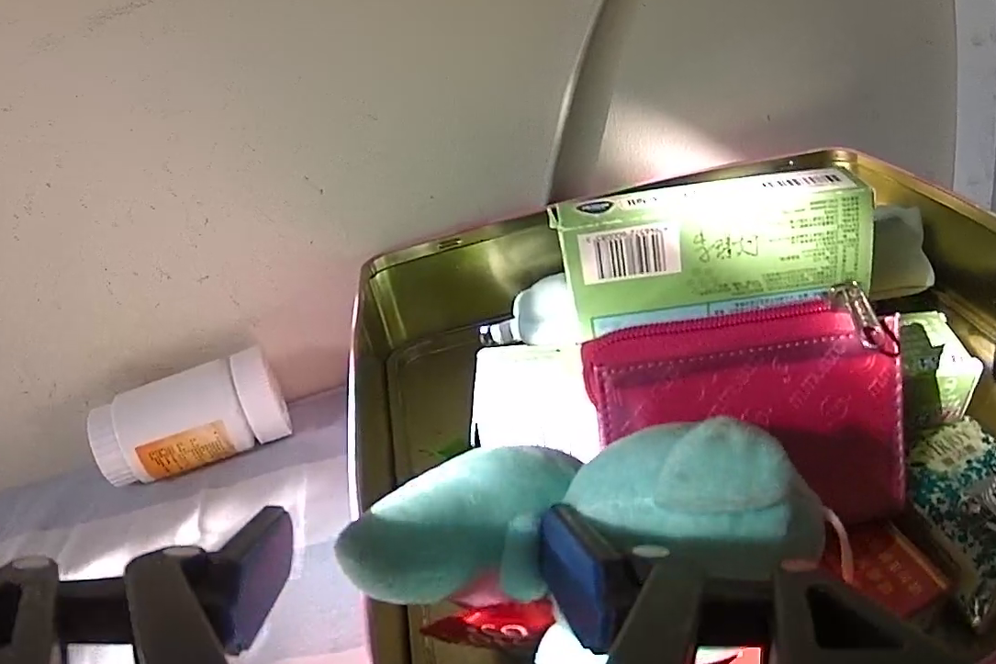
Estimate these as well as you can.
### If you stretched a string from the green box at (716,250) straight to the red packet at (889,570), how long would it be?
5.0 inches

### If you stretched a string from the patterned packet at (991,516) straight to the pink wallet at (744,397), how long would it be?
4.1 inches

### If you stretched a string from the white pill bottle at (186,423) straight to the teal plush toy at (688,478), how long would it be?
10.5 inches

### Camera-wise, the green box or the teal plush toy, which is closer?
The teal plush toy

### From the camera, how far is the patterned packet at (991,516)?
6.3 inches

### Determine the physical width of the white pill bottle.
2.0 inches

